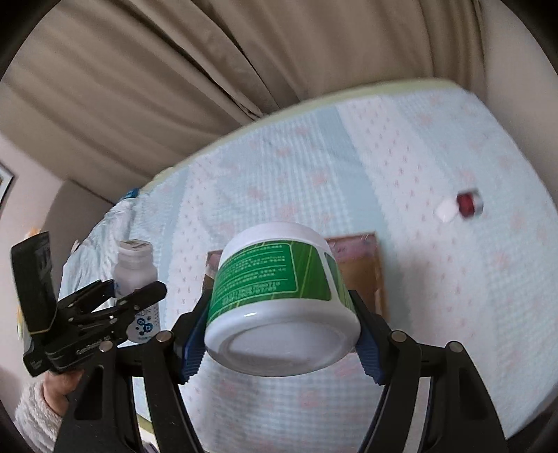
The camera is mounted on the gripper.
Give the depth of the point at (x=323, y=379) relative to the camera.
Roughly 315 millimetres from the viewpoint.
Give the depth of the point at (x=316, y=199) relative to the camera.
Roughly 465 millimetres from the viewpoint.
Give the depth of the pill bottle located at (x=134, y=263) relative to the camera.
Roughly 165 millimetres from the viewpoint.
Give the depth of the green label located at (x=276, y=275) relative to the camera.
Roughly 81 millimetres from the viewpoint.
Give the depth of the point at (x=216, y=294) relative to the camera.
Roughly 89 millimetres from the viewpoint.
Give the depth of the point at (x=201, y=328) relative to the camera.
Roughly 84 millimetres from the viewpoint.
